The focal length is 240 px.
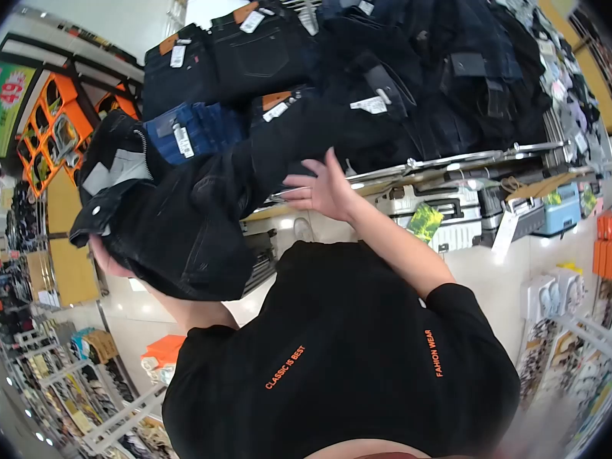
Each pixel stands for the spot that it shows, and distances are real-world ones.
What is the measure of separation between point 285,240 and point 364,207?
1.11 m

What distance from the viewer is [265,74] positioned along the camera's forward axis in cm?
56.7

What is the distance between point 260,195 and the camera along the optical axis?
311 millimetres

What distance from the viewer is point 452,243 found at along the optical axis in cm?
75.3

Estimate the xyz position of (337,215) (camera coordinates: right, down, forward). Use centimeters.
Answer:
(6.1, -2.7, 45.7)

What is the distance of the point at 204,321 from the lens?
13.62 inches

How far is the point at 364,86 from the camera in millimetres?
519

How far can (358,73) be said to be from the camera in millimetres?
494

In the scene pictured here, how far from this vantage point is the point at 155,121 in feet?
1.71

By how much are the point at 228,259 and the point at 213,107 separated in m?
0.52

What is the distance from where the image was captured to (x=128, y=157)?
230 mm

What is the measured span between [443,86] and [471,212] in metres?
0.52

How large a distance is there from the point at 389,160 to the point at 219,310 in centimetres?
51.1

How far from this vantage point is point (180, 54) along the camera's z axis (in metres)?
0.52

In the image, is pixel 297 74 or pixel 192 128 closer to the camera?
pixel 192 128

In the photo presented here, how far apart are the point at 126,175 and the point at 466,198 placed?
971 mm

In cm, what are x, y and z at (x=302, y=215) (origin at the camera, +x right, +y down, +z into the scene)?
(-2.4, -8.5, 147.3)

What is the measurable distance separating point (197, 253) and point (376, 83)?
0.55 m

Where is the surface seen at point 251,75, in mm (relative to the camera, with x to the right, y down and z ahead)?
(-156, -448, 565)
